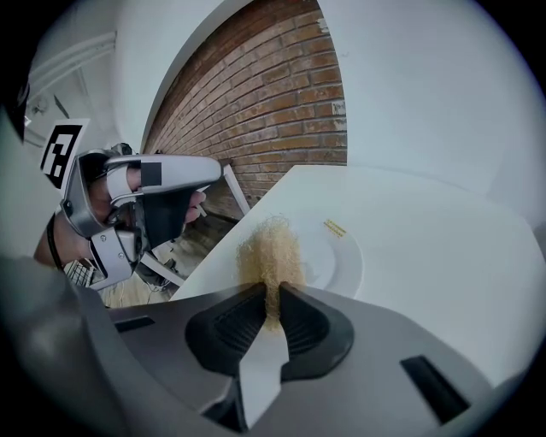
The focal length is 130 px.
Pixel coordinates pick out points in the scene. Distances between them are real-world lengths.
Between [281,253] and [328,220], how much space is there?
0.370ft

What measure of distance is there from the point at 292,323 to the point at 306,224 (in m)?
0.14

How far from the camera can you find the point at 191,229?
5.288 feet

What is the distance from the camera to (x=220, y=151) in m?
0.79

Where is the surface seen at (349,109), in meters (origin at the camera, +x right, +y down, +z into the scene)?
(0.167, -0.237, 0.207)

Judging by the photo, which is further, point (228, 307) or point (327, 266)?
point (327, 266)

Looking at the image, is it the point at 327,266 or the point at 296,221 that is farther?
the point at 296,221

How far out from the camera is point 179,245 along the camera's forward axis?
1.45 metres

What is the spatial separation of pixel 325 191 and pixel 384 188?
0.12 metres

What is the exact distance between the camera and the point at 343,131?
0.38 meters

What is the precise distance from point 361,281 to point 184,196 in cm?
20.3

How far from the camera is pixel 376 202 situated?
18.5 centimetres

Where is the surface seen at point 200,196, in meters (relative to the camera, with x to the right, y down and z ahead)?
(-0.080, -0.025, 0.131)

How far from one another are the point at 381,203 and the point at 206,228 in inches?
67.06

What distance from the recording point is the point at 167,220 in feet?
0.39

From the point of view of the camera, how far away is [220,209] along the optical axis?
4.696 ft

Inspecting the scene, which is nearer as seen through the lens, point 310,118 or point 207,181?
point 207,181

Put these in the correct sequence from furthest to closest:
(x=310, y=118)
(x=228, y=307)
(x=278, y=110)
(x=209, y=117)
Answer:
(x=209, y=117), (x=278, y=110), (x=310, y=118), (x=228, y=307)

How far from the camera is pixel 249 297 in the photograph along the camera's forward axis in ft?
0.26

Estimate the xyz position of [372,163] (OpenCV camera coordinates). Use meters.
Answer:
(0.241, -0.133, 0.256)

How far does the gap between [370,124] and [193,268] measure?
1.53m

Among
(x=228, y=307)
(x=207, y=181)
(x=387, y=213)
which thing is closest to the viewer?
(x=228, y=307)

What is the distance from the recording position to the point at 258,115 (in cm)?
49.6
